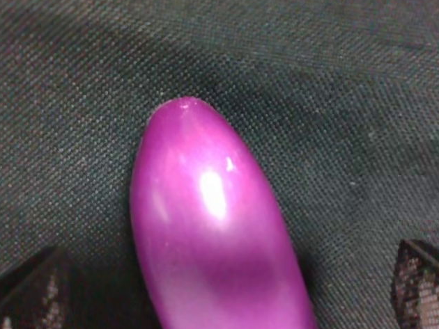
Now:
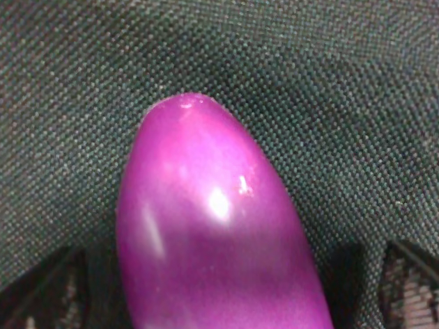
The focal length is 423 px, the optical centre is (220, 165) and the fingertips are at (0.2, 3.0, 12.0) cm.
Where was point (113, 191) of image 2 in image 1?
[122, 179]
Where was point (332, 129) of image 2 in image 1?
[298, 125]
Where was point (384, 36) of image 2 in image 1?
[335, 52]
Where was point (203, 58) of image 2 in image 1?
[195, 70]
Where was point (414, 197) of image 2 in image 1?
[364, 179]
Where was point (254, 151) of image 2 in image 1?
[237, 141]
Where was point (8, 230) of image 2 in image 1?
[33, 214]
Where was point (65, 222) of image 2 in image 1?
[83, 207]
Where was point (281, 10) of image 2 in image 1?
[255, 33]
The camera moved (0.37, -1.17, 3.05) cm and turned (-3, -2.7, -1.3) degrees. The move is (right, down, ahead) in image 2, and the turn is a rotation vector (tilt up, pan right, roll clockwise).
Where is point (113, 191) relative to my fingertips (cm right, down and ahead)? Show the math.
Same point in image 1: (122, 179)
Lens distortion: small
With the camera's turn undone = (122, 179) rotated by (3, 2.7, 1.3) degrees = (143, 155)
Parallax in y = 155 − 191 = -36 px
Pixels from centre = 155 − 165 = -10 px
Depth = (focal length × move down − pixels from centre × move ahead) / parallax = (423 × (-1.17) − (-10) × 3.05) / (-36) = (-494.91 − (-30.5)) / (-36) = -464.41 / (-36) = 12.9 cm
Right of the camera = (x − centre x) × depth / focal length = (113 − 220) × 12.9 / 423 = -3.3 cm
Down from the camera = (y − centre y) × depth / focal length = (191 − 165) × 12.9 / 423 = 0.8 cm
Offset = (right, down, depth) − fingertips = (-3.3, 0.8, 12.9) − (0.2, 3.0, 12.0) = (-3.5, -2.2, 0.9) cm
Between the fingers? no
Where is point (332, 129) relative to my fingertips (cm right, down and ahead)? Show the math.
Same point in image 1: (298, 125)
Lens distortion: small
With the camera's turn undone = (298, 125) rotated by (3, 2.7, 1.3) degrees = (321, 104)
Parallax in y = 104 − 129 = -25 px
Pixels from centre = 104 − 165 = -61 px
Depth = (focal length × move down − pixels from centre × move ahead) / parallax = (423 × (-1.17) − (-61) × 3.05) / (-25) = (-494.91 − (-186.05)) / (-25) = -308.86 / (-25) = 12.4 cm
Right of the camera = (x − centre x) × depth / focal length = (332 − 220) × 12.4 / 423 = 3.3 cm
Down from the camera = (y − centre y) × depth / focal length = (129 − 165) × 12.4 / 423 = -1.1 cm
Offset = (right, down, depth) − fingertips = (3.3, -1.1, 12.4) − (0.2, 3.0, 12.0) = (3.1, -4.1, 0.4) cm
Between the fingers? no
